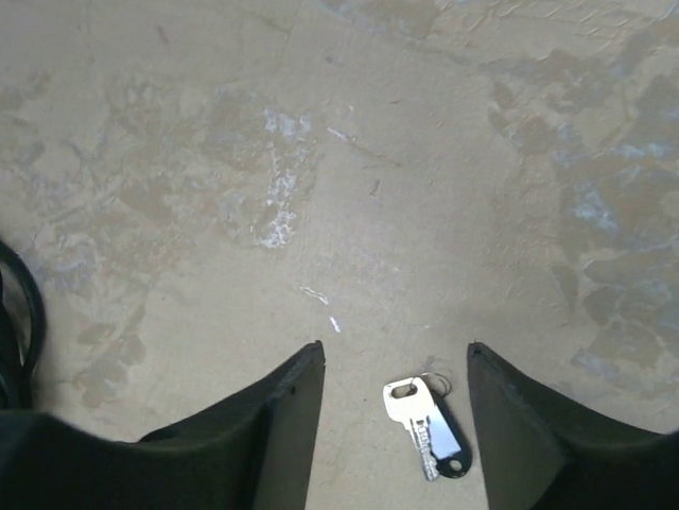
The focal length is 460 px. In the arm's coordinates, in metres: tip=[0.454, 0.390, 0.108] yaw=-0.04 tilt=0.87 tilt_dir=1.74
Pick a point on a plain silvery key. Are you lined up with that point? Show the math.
Plain silvery key: pixel (411, 406)
Spot straight below the gripper: (438, 318)
Gap right in the image ≈ -0.014 m
Gap up in the image ≈ -0.046 m
Image right, in the arm's axes = (cos(yaw), sin(yaw)) = (cos(-0.04), sin(-0.04)) = (0.999, -0.040)
Image up, in the arm's axes = (-sin(yaw), cos(yaw)) = (0.040, 0.999)
Move = gap right * image right + gap up * image up = -0.014 * (0.999, -0.040) + (-0.046) * (0.040, 0.999) = (-0.016, -0.045) m
New position = tip + move = (0.454, 0.390) + (-0.016, -0.045) = (0.438, 0.345) m
Distance to move = sqrt((-0.016)^2 + (-0.045)^2) = 0.048 m
Lined up (within 0.02 m)? 0.048 >= 0.02, so no
